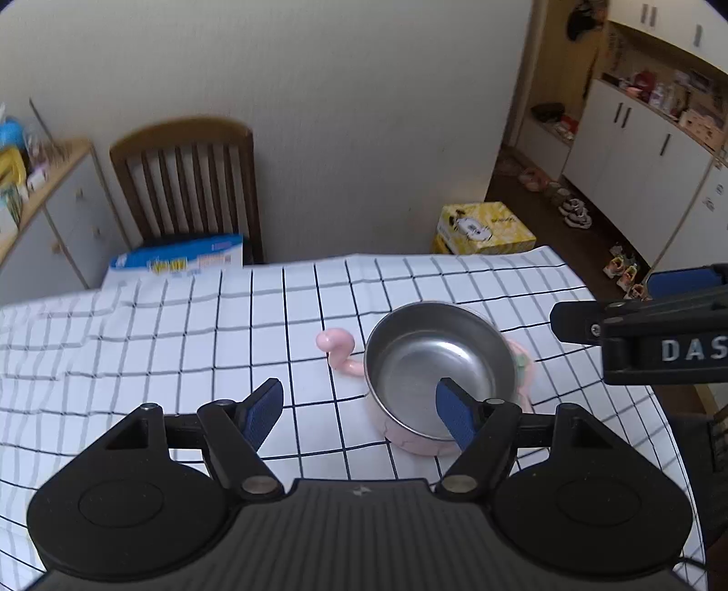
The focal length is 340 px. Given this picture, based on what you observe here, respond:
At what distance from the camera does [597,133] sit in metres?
1.55

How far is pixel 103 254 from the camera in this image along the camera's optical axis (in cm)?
77.7

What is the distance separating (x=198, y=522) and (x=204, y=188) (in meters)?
0.98

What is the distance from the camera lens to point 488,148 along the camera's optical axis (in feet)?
3.20

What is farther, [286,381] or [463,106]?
[463,106]

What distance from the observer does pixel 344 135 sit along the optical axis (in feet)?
2.85

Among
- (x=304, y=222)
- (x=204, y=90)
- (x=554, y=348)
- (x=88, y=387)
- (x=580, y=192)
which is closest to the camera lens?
(x=88, y=387)

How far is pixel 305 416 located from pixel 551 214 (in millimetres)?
2172

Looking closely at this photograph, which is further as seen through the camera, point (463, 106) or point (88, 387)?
point (463, 106)

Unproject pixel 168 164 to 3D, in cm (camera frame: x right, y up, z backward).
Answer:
(-53.8, 39.0, -79.1)

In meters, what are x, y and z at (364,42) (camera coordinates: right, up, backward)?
(0.012, 0.653, -0.671)

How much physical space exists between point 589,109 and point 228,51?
2.12m

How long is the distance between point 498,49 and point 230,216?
36.06 inches

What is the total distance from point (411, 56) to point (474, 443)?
3.089 feet

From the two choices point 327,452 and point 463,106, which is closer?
point 327,452

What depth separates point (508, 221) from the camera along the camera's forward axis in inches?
42.59

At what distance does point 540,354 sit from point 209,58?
91.3cm

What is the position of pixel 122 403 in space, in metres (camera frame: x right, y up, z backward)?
(-0.234, -0.099, -0.266)

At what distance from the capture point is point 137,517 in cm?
4.2

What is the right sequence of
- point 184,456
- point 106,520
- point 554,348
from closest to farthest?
1. point 106,520
2. point 184,456
3. point 554,348

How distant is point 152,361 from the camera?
301 millimetres

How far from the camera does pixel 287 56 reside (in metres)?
0.66

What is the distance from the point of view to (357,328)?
347 mm
